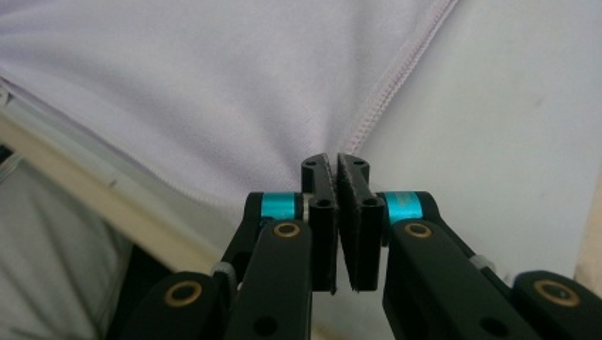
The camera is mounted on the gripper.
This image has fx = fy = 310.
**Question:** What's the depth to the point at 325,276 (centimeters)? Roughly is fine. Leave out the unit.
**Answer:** 8

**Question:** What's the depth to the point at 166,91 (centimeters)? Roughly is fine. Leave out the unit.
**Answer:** 17

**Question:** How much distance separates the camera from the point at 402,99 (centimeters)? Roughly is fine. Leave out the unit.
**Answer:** 15

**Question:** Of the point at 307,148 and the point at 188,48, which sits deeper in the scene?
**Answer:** point at 188,48

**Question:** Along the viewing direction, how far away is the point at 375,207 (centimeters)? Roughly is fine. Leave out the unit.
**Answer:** 8

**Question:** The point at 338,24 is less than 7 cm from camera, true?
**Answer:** No.

